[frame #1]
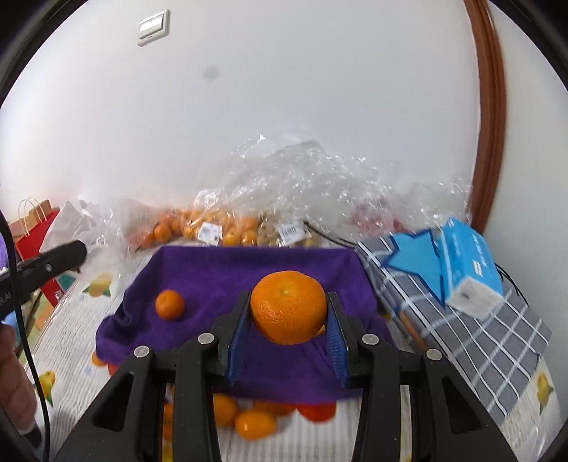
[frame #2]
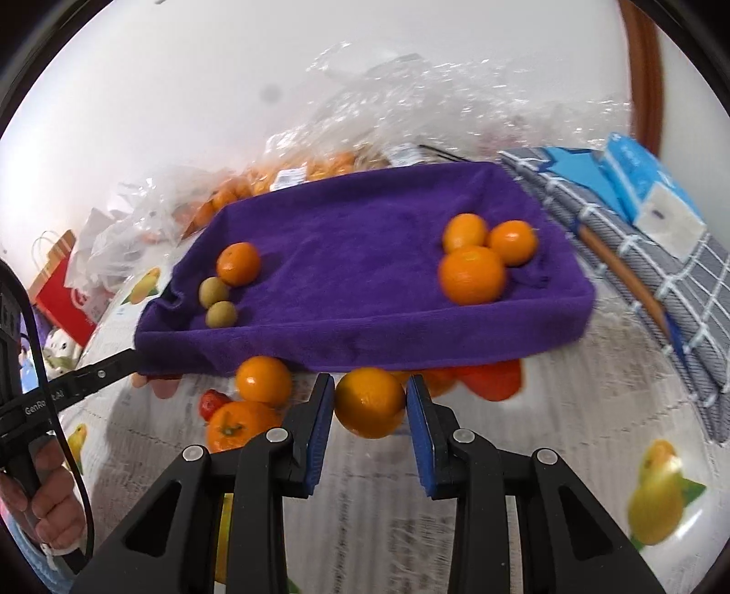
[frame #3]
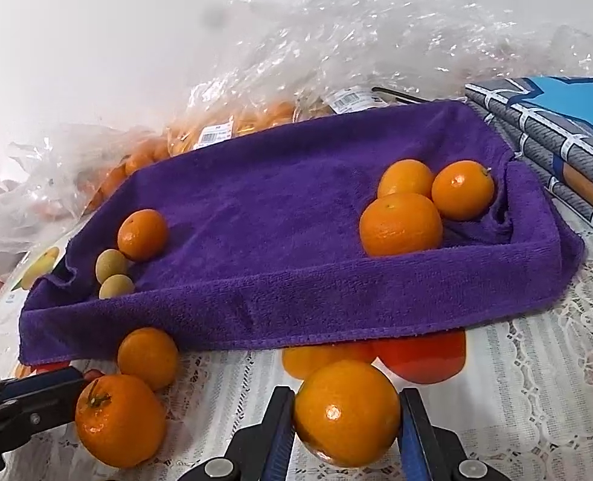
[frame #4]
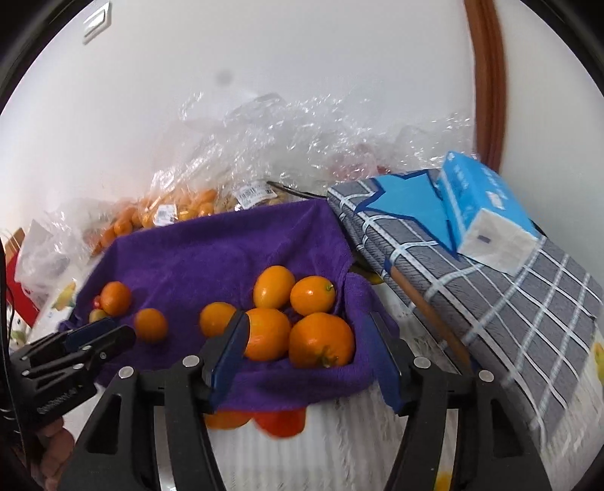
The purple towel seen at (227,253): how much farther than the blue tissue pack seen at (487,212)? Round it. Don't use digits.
eleven centimetres

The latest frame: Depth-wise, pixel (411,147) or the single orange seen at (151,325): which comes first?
the single orange seen at (151,325)

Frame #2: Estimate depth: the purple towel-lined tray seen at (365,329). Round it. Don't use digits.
fourteen centimetres

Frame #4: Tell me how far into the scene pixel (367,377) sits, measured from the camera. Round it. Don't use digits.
twelve centimetres

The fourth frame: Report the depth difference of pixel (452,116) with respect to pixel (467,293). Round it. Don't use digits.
twenty-one centimetres

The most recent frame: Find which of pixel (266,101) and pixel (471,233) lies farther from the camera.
pixel (266,101)

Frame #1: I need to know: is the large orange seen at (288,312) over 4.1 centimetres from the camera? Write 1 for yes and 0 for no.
1

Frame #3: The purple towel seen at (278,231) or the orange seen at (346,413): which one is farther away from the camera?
the purple towel

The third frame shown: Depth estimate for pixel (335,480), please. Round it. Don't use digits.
eleven centimetres

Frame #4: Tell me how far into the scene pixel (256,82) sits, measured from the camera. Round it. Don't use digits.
thirty-one centimetres

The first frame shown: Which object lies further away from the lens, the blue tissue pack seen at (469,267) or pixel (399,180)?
pixel (399,180)

